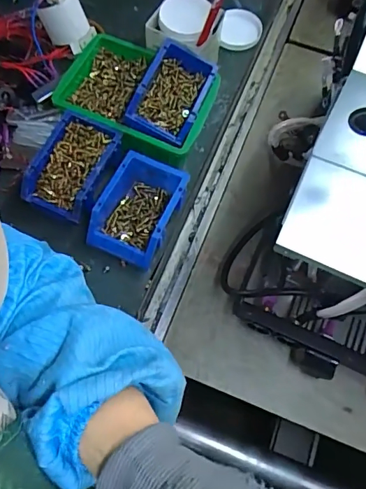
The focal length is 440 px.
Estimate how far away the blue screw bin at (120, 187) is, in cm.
68.9
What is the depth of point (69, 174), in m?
0.69
